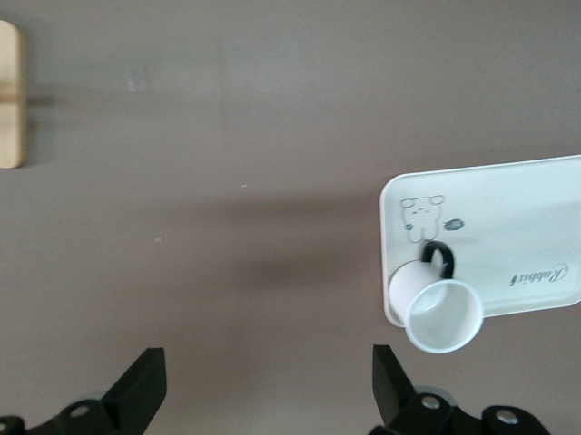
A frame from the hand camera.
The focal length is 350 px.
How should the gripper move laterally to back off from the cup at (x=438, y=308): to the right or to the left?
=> Left
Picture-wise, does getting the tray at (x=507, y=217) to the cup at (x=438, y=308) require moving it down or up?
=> Down
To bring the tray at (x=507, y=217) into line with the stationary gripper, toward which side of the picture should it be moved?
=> Left
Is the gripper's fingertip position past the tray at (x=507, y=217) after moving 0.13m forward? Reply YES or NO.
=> NO
